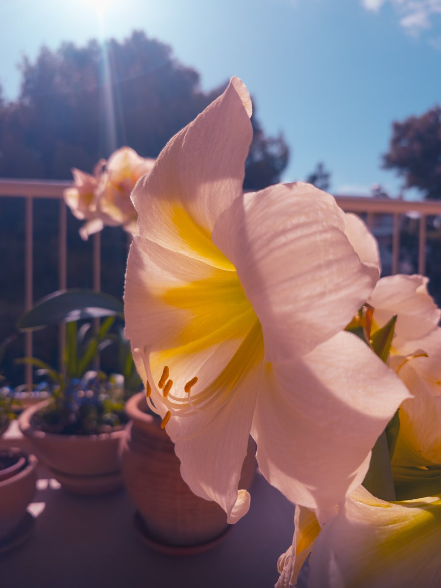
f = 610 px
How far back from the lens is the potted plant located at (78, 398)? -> 1393mm.
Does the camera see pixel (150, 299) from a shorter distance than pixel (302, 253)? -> No.
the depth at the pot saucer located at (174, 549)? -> 1009mm.
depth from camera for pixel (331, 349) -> 470mm.
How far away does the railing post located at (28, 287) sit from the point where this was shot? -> 2081mm.
